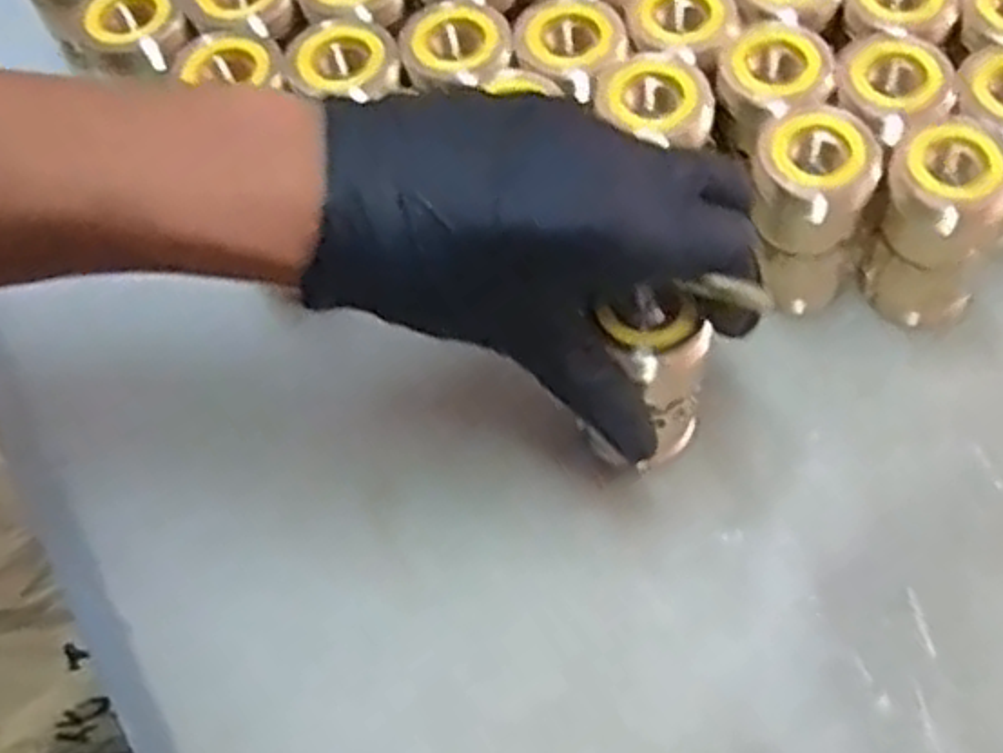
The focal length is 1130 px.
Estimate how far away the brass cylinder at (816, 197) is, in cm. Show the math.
Edge pixels: (801, 110), (821, 310)
Real size ≈ 7.3 cm
Size in the image = sqrt((821 - 801)^2 + (310 - 110)^2) = 201 px
Depth = focal length * real size / size in the image = 1130 * 7.3 / 201 = 41.0 cm
